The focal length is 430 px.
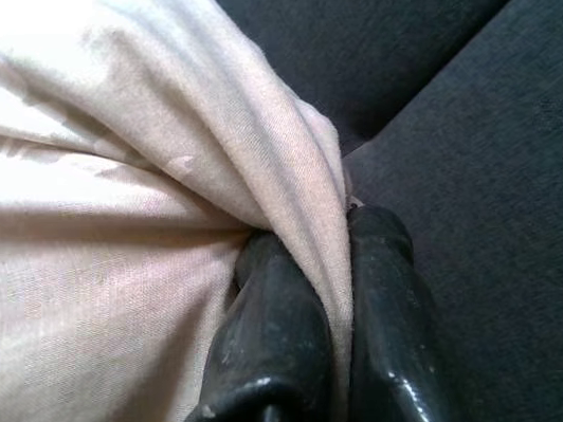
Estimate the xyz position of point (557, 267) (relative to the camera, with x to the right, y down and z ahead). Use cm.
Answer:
(11.4, 2.3, 17.0)

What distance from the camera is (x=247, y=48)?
8.8cm

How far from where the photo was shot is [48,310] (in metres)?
0.076

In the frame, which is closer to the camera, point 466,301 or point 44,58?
point 44,58

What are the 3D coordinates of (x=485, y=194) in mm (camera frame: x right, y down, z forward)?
(93, -8, 190)

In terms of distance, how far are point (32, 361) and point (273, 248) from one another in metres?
0.043

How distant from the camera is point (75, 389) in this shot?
70mm

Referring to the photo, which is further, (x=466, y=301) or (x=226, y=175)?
(x=466, y=301)

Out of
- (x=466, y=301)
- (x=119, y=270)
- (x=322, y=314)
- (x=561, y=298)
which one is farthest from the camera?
(x=466, y=301)

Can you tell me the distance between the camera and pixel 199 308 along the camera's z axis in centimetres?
8.1

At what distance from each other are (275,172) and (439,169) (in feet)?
0.517

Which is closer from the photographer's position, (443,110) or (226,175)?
(226,175)

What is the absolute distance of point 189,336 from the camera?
7.9 cm

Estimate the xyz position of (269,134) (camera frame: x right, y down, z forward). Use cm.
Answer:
(-0.2, -1.3, 7.5)

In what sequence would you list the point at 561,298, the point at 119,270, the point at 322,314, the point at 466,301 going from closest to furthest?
the point at 322,314 → the point at 119,270 → the point at 561,298 → the point at 466,301

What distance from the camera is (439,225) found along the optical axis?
0.209m

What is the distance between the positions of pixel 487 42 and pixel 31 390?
204mm

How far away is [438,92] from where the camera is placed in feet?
0.670

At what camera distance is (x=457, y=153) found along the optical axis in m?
0.199

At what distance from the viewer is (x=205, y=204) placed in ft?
0.282

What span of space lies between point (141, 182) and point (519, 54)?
0.552 ft

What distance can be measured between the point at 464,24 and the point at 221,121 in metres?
0.173

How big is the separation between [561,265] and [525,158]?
47 millimetres
